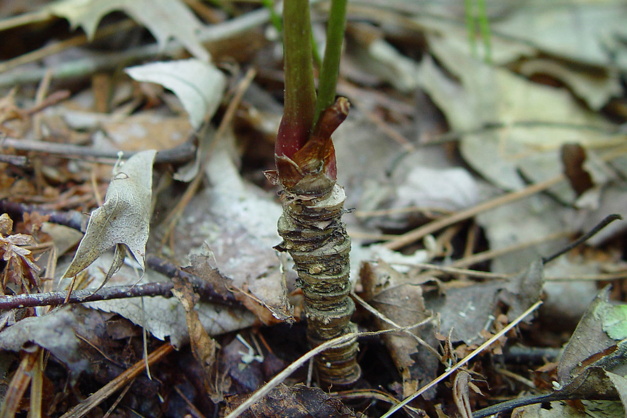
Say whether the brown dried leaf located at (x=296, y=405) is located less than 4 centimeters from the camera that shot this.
No
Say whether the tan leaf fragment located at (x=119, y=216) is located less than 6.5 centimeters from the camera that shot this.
No
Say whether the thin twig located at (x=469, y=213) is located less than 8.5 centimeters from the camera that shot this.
No
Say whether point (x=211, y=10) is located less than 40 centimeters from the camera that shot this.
Yes
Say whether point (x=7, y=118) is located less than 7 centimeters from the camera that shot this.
No
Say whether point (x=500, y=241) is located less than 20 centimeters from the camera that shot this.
Yes
